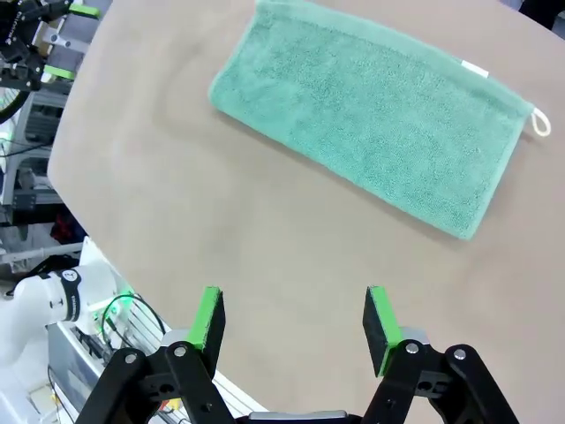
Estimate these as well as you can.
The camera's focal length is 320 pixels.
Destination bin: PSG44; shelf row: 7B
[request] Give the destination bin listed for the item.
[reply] PSG44
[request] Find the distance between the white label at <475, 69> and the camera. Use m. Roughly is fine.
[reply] 0.27 metres.
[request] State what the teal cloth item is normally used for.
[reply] Drying or wiping things.
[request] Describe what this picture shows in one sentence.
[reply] A black gripper with green-edged fingers is held over a beige surface with a teal towel lying on it, and a white robot arm and other equipment are visible at the left.
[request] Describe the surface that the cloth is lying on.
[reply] It is a plain, smooth beige tabletop.
